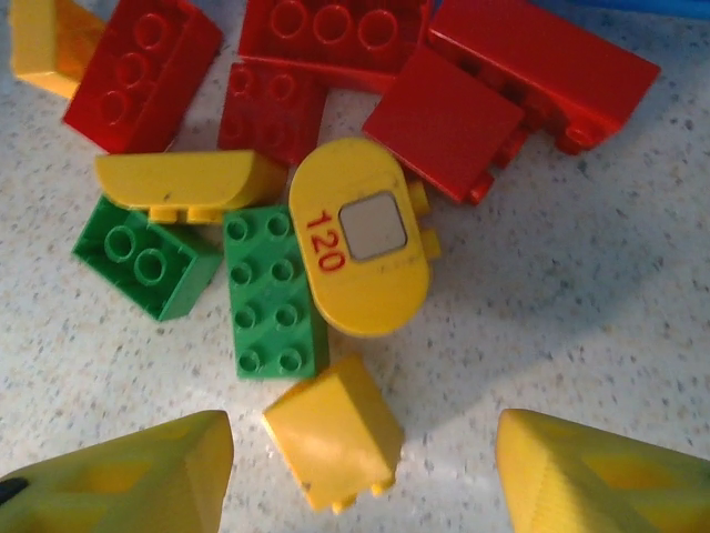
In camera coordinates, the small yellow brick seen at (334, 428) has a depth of 142 mm.
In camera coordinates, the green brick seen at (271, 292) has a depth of 158 mm.
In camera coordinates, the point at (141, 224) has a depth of 168 mm.
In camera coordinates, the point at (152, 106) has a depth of 163 mm.
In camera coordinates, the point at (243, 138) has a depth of 155 mm.
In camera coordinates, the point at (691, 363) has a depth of 147 mm.
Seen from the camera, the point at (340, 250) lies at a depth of 139 mm.
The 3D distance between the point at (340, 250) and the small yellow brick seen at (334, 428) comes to 58 mm.
